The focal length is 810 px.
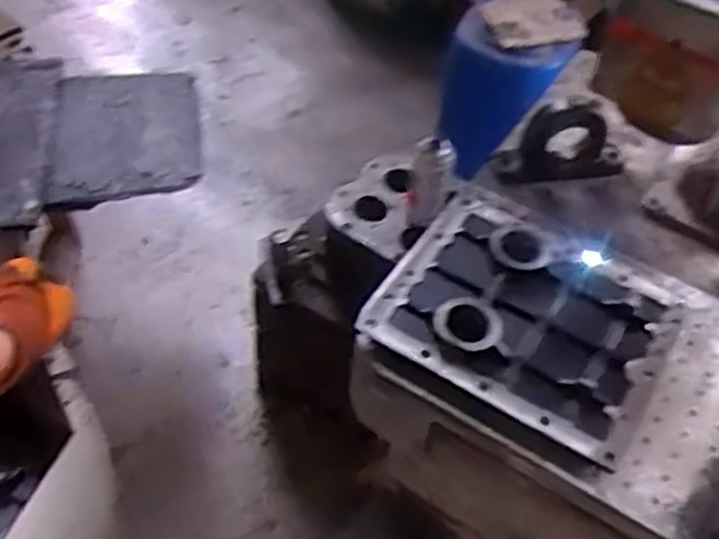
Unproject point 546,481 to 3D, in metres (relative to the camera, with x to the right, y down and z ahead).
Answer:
(0.156, 0.177, 0.684)

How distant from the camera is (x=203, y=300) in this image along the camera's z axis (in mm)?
1643

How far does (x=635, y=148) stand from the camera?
95.4 centimetres

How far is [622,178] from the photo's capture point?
0.906 meters

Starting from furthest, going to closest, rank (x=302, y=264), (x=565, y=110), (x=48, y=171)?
(x=302, y=264) > (x=48, y=171) > (x=565, y=110)

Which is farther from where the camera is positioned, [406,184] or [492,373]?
[406,184]

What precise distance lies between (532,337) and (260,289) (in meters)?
0.683

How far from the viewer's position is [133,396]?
1.422 metres

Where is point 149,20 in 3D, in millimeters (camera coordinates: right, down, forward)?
(-541, -641, 2076)

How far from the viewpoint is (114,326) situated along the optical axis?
1594 millimetres

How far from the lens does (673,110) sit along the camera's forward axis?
1.908ft

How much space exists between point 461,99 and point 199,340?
70.1cm

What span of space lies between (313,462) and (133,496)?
307mm

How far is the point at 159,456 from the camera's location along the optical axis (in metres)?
1.355

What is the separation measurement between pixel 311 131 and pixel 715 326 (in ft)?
4.305

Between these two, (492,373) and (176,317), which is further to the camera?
(176,317)

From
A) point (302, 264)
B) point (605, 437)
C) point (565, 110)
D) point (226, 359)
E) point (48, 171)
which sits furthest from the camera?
point (226, 359)

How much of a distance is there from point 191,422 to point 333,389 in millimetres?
260

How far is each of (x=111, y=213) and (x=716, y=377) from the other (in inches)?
49.01

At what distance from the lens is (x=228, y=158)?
1.858 metres

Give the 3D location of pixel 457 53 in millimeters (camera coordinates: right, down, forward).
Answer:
(192, -425, 1605)

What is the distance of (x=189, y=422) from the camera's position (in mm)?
1440
